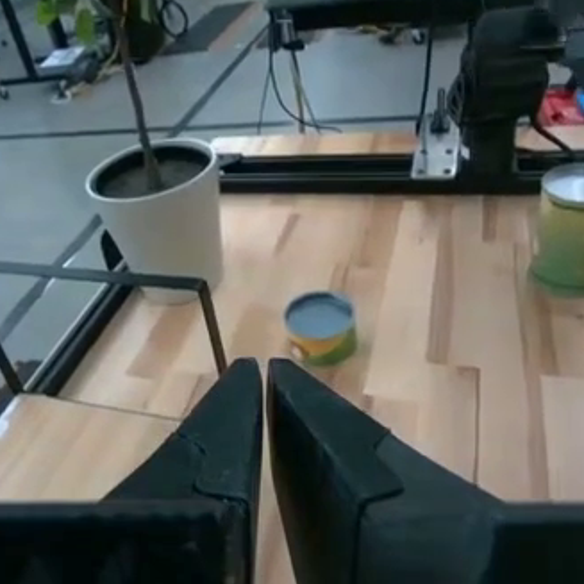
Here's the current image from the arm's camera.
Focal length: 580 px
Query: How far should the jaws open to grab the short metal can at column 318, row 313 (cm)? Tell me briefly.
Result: 5.8 cm wide.
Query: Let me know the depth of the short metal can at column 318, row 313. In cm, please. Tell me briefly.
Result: About 51.9 cm from the camera.
